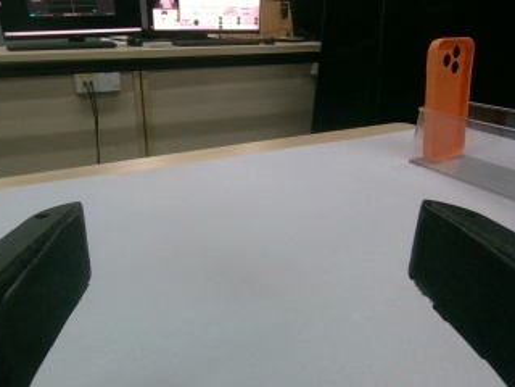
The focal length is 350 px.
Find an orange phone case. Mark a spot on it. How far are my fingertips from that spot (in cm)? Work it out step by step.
Where the fingertips would meet: pixel (246, 213), depth ≈ 11.2 cm
Orange phone case: pixel (451, 50), depth ≈ 42.5 cm
Forward = object depth - fingertip depth = 42.5 - 11.2 = 31.3 cm
Right of the fingertips ≈ 28.2 cm
Down from the fingertips ≈ -18.1 cm
Distance = sqrt(forward^2 + right^2 + down^2) = sqrt(31.3^2 + 28.2^2 + (-18.1)^2) = 45.9 cm
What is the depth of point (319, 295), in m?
0.239
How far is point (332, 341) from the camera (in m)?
0.205
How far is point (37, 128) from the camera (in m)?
1.327
